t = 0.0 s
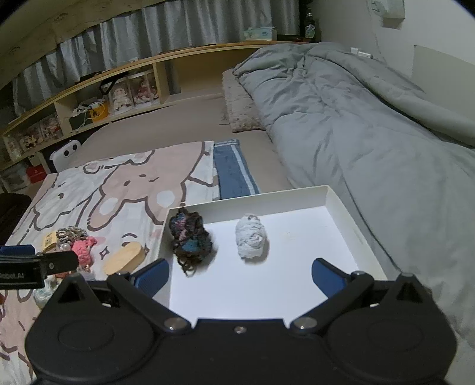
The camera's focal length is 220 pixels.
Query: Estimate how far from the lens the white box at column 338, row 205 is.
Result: That's 14.7 in.
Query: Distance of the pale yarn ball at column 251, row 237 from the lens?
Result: Its depth is about 13.4 in.
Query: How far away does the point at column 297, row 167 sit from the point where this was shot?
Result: 19.7 in.
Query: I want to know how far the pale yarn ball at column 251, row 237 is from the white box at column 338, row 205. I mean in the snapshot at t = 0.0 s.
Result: It comes to 6.8 in.
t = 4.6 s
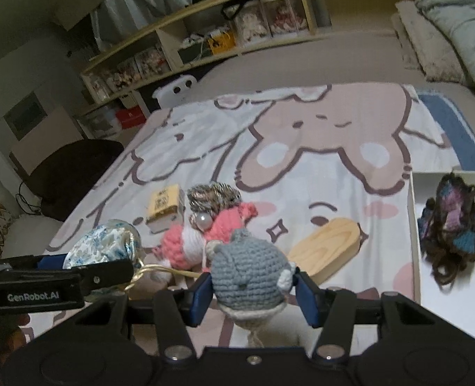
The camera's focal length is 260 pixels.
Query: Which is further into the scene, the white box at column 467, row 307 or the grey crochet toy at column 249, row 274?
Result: The white box is deeper.
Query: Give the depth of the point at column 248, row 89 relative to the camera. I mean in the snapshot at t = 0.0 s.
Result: Roughly 29.7 in from the viewpoint.
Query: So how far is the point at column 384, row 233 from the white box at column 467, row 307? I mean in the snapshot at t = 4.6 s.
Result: Straight line: 5.1 in.
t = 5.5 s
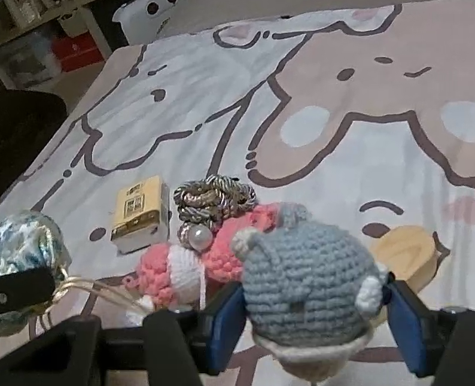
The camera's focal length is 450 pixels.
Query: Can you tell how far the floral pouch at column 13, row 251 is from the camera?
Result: Around 8.8 in.
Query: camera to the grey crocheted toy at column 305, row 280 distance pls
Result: About 4.7 in from the camera.
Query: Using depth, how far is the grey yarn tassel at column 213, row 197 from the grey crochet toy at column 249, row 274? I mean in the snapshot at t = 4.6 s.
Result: Looks like 7.8 in.
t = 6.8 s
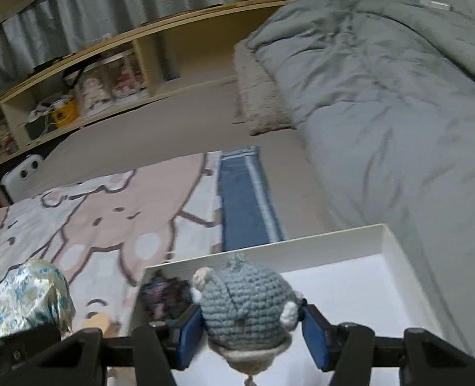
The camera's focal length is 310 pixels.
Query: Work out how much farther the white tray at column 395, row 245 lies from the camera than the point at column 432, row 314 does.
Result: It's 3.4 in deeper.
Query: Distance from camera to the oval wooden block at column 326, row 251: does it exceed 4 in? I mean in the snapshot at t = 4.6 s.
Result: Yes.
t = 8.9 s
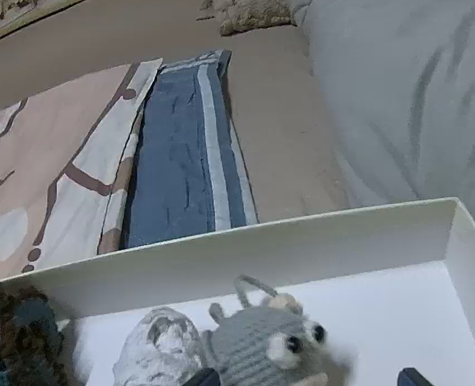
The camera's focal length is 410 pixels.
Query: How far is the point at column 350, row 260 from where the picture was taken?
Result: Looks like 8.8 in.
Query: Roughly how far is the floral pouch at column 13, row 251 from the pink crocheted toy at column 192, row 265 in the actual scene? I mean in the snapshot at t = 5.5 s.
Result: They're about 5.5 in apart.
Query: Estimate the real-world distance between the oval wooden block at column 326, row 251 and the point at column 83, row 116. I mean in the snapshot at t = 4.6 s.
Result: Looks like 78.8 in.
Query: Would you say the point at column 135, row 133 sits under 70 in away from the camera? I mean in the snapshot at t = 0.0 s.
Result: Yes.
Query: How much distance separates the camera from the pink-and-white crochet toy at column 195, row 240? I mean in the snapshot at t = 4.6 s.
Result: That's 11.0 in.
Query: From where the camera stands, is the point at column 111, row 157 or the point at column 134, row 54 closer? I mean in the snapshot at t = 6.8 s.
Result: The point at column 111, row 157 is nearer the lens.
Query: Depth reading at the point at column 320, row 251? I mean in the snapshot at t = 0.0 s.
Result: Estimated at 13.8 in.
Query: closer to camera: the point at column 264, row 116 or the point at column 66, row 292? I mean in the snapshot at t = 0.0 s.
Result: It's the point at column 66, row 292.
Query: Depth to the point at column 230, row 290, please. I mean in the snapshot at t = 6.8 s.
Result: 4.7 in or so.
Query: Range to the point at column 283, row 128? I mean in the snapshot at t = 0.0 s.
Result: The point at column 283, row 128 sits about 23.2 in away.
